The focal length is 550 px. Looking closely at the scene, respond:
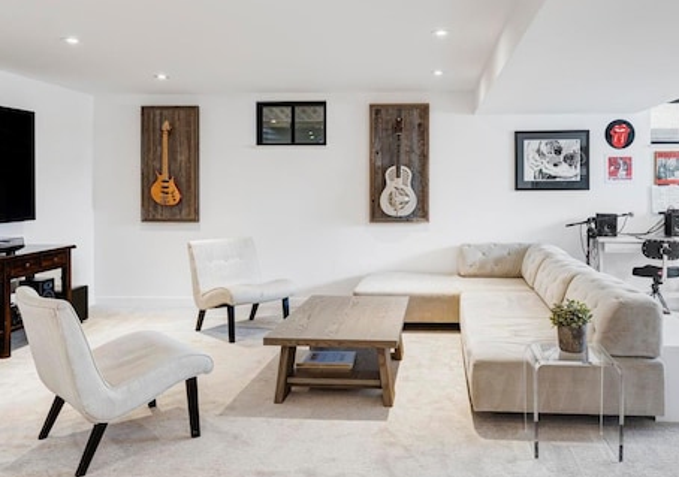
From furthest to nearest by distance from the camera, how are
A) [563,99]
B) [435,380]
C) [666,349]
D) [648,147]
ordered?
[648,147]
[563,99]
[435,380]
[666,349]

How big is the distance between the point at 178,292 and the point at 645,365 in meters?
4.80

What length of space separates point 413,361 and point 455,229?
6.78ft

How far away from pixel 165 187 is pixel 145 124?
0.72 m

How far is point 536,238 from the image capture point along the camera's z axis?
5564 mm

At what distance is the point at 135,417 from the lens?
3.14m

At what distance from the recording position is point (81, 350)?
2465mm

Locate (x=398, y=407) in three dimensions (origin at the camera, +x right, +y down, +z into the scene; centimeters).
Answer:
(34, 96, 314)

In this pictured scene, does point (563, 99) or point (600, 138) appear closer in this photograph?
point (563, 99)

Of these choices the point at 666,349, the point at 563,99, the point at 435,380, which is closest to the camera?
the point at 666,349

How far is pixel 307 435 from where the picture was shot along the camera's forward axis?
9.27ft

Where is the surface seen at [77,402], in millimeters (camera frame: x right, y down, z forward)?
(-1128, 710, 2538)

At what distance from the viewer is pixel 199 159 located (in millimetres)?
6039

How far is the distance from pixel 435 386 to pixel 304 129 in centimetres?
335

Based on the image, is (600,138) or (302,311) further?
(600,138)

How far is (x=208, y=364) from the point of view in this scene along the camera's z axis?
9.60 ft

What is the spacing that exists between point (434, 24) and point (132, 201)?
4.12 m

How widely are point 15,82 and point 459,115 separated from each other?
417 cm

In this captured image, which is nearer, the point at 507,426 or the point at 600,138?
the point at 507,426

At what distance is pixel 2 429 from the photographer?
306 cm

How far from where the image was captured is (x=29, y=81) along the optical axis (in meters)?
5.32

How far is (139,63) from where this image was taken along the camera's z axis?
4.68 m

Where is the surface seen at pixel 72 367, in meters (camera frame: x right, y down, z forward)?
(-1.11, 0.54, 2.46)
